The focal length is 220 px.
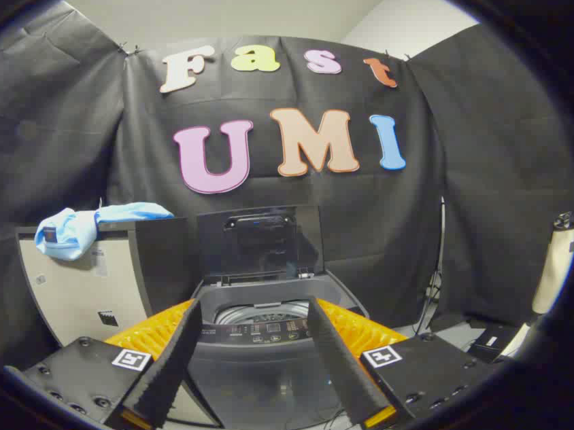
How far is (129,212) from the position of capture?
364 mm

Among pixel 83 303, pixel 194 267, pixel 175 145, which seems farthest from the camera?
pixel 175 145

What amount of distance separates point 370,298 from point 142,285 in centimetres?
90.9

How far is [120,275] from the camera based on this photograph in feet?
0.91

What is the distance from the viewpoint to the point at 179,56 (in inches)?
30.60

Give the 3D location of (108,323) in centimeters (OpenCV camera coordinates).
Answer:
(-33.1, 24.5, 27.1)

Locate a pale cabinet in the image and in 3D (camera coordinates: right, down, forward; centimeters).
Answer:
[90,287], at (-34.9, 15.5, 26.3)

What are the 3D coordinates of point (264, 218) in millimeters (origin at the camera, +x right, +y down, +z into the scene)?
(-60, 11, 606)

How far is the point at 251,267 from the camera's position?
24.01 inches

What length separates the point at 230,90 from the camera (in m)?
0.79

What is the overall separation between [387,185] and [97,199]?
3.938ft

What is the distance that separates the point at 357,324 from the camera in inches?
4.20

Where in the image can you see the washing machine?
(260, 354)

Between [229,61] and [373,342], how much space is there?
1.19 m

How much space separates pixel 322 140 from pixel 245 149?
299 mm

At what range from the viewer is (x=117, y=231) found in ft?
0.90

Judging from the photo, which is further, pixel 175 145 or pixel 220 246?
pixel 175 145

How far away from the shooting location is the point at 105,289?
0.27 metres

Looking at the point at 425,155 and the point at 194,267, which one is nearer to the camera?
the point at 194,267
